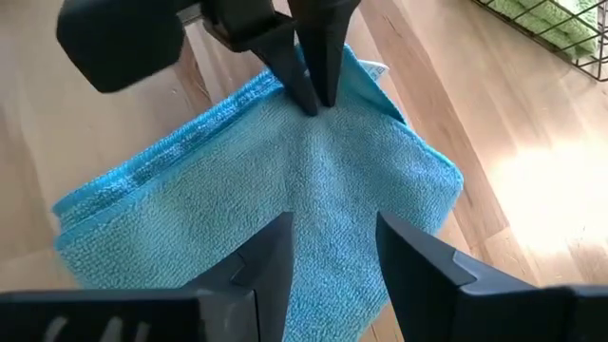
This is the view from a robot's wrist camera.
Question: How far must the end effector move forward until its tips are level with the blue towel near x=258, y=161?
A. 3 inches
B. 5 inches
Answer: A

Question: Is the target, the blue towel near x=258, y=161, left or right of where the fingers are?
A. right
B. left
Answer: B

